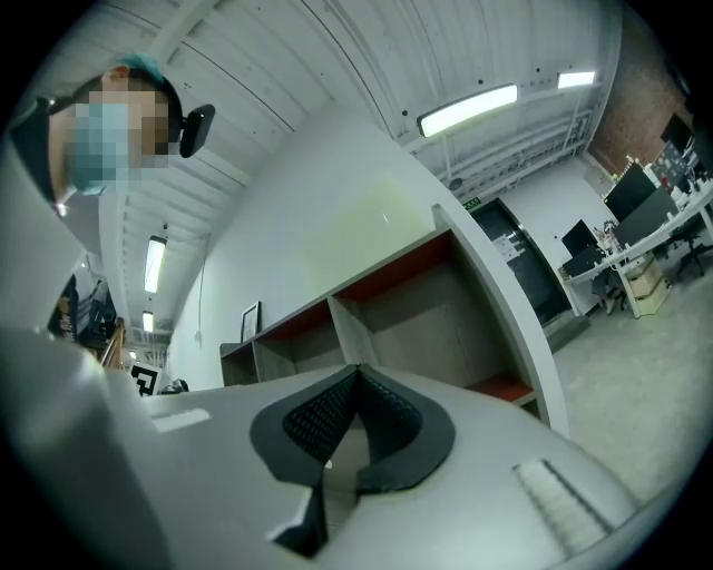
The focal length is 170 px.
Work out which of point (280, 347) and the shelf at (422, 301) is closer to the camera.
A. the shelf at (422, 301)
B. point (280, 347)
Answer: A
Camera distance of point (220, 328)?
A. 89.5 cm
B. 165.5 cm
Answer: A
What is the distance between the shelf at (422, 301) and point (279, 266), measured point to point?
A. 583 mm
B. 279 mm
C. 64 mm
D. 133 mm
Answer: A
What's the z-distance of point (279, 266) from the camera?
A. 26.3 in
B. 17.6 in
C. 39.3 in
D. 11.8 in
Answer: A
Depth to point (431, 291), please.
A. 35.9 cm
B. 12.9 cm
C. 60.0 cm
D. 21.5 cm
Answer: A
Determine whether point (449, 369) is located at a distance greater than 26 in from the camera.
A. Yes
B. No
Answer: B
